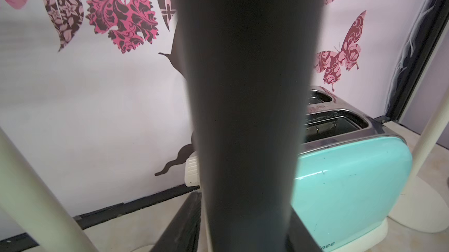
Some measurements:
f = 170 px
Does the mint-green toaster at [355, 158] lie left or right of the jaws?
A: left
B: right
B
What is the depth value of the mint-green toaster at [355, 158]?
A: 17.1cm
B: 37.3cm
A
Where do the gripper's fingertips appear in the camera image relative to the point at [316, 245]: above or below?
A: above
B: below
A
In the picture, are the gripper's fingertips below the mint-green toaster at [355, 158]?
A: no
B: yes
B
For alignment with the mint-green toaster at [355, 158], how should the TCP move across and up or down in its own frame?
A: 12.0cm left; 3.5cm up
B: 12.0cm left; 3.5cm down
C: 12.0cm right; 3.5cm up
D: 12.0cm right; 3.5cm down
D
